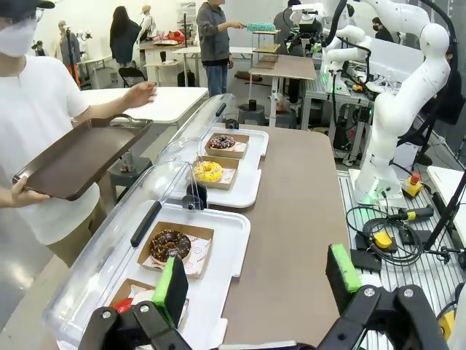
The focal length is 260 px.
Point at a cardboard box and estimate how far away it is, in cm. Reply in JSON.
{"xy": [237, 152], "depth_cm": 89.4}
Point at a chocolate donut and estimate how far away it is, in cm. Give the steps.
Location: (169, 243)
Edge pixels: (150, 246), (191, 246)
Apparent span = 191 − 150 = 41 px
Real span ≈ 9.1 cm
Distance = focal length × real span / apparent span = 260 × 9.1 / 41 = 57.7 cm
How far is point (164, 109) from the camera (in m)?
1.371
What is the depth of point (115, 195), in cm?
192.9
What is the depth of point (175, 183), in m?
0.490
